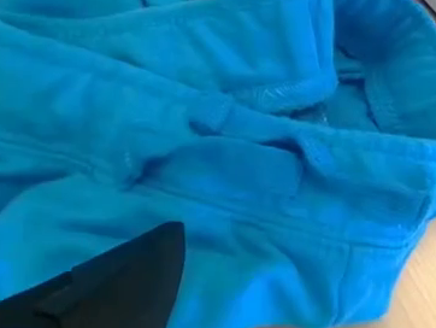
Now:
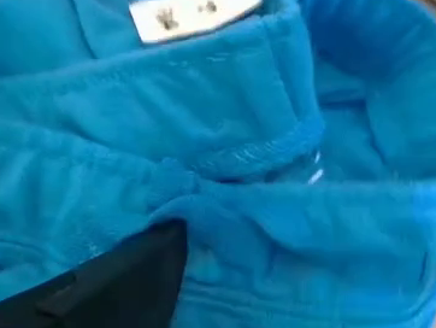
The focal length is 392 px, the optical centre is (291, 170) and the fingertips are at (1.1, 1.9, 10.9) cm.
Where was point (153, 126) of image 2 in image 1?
[199, 63]
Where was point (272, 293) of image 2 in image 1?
[295, 214]
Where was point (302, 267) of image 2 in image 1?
[323, 195]
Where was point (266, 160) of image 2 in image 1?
[293, 100]
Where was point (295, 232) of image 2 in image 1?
[324, 165]
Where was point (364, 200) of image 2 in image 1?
[381, 147]
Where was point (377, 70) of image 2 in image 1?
[376, 54]
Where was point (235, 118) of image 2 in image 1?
[272, 59]
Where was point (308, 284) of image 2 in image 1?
[326, 210]
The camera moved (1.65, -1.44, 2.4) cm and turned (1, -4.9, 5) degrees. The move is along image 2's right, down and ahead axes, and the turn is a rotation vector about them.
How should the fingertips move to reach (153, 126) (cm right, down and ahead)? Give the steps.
Match in image 1: (199, 63)
Lens distortion: small
Corrected for the turn = (199, 63) rotated by (-1, 4.9, -5) degrees = (226, 79)
Parallax in x = 226 − 153 = 73 px
Pixels from centre = 226 − 291 = -65 px
Depth = (focal length × move right − pixels from centre × move ahead) / parallax = (392 × 1.65 − (-65) × 2.4) / 73 = (646.8 − (-156)) / 73 = 802.8 / 73 = 11.0 cm
Right of the camera = (x − centre x) × depth / focal length = (153 − 291) × 11.0 / 392 = -3.9 cm
Down from the camera = (y − centre y) × depth / focal length = (126 − 170) × 11.0 / 392 = -1.2 cm
Offset = (right, down, depth) − fingertips = (-3.9, -1.2, 11.0) − (1.1, 1.9, 10.9) = (-5.0, -3.1, 0.1) cm
Would closing now pinch that exact spot? no
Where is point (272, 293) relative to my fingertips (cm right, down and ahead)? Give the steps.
Match in image 1: (295, 214)
Lens distortion: small
Corrected for the turn = (295, 214) rotated by (-1, 4.9, -5) degrees = (333, 219)
Parallax in y = 219 − 293 = -74 px
Pixels from centre = 219 − 170 = 49 px
Depth = (focal length × move down − pixels from centre × move ahead) / parallax = (392 × (-1.44) − 49 × 2.4) / (-74) = (-564.48 − 117.6) / (-74) = -682.08 / (-74) = 9.2 cm
Right of the camera = (x − centre x) × depth / focal length = (272 − 291) × 9.2 / 392 = -0.4 cm
Down from the camera = (y − centre y) × depth / focal length = (293 − 170) × 9.2 / 392 = 2.9 cm
Offset = (right, down, depth) − fingertips = (-0.4, 2.9, 9.2) − (1.1, 1.9, 10.9) = (-1.5, 1.0, -1.7) cm
Would closing now pinch that exact spot? yes
